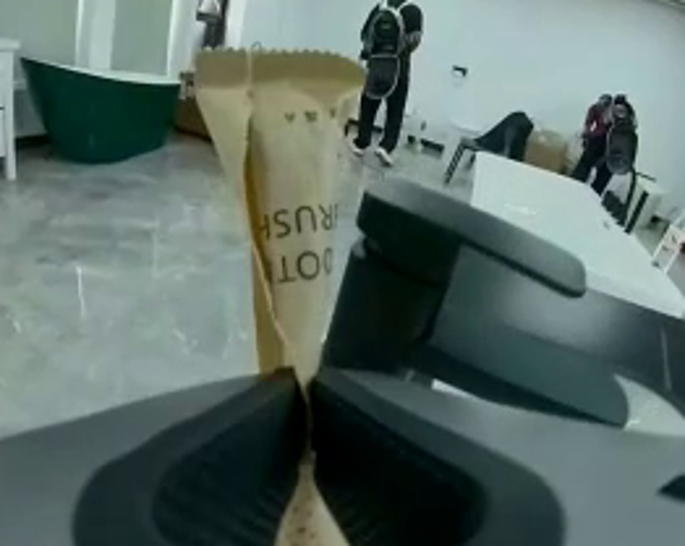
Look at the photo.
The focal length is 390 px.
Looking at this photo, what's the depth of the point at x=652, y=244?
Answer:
approx. 11.5 feet
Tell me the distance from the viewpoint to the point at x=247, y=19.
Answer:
approx. 11.7 feet
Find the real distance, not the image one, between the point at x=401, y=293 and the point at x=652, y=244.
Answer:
approx. 14.8 feet
